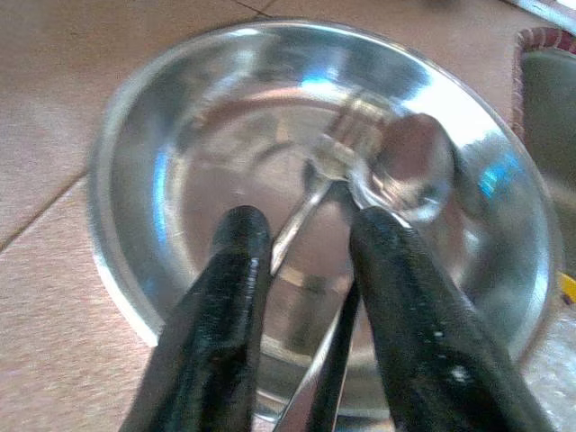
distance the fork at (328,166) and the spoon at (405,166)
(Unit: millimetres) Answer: I get 35 mm.
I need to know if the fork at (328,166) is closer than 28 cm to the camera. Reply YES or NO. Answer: YES
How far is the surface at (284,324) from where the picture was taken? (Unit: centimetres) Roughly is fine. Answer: The depth is 13 cm.
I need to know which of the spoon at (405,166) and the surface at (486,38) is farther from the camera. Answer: Probably the surface at (486,38).
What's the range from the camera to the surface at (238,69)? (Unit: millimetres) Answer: 178 mm, roughly.
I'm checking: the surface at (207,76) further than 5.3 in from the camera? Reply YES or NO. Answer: YES
